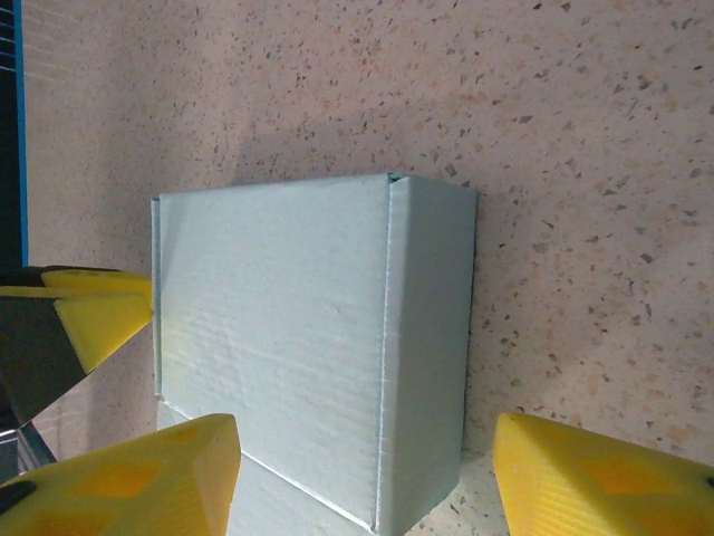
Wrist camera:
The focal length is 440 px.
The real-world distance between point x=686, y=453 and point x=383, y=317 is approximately 8.4 centimeters.
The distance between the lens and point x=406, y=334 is 12.0 centimeters.
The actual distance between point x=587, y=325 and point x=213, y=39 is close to 24.1 centimeters.
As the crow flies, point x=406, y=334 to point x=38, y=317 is 16.1 centimeters.
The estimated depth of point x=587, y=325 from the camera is 12.3 centimeters.
